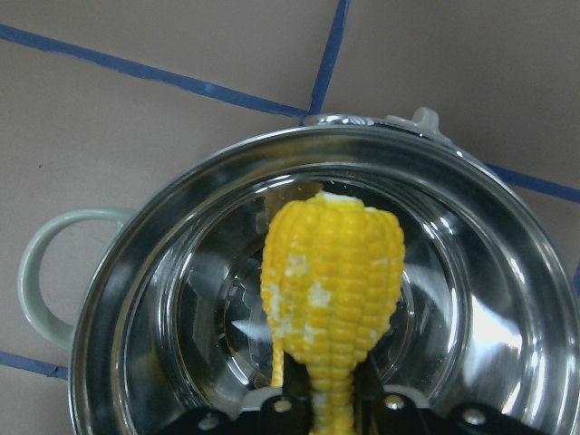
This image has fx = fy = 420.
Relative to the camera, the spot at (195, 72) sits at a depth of thirty centimetres.
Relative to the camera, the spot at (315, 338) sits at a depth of fourteen centimetres.
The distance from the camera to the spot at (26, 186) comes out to thirty-one centimetres.
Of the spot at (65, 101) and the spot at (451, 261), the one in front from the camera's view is the spot at (451, 261).
